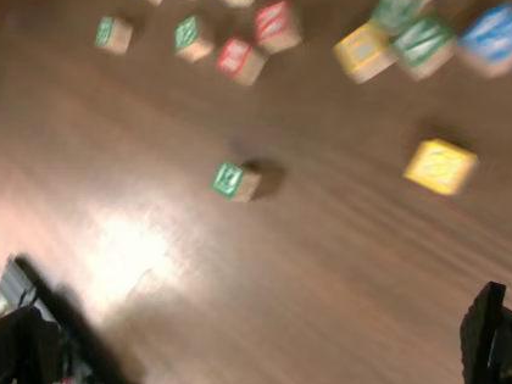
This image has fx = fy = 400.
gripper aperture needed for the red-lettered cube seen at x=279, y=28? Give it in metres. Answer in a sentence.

The real width of the red-lettered cube seen at x=279, y=28 is roughly 0.044 metres.

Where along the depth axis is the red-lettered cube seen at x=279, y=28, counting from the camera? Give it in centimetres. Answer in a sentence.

Measured from the camera, the red-lettered cube seen at x=279, y=28 is 36.6 centimetres away.

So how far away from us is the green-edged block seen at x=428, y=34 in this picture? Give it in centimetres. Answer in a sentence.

The depth of the green-edged block seen at x=428, y=34 is 29.3 centimetres.

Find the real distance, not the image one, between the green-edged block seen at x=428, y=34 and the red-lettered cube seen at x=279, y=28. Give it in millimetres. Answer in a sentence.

Going straight from the green-edged block seen at x=428, y=34 to the red-lettered cube seen at x=279, y=28 covers 131 millimetres.

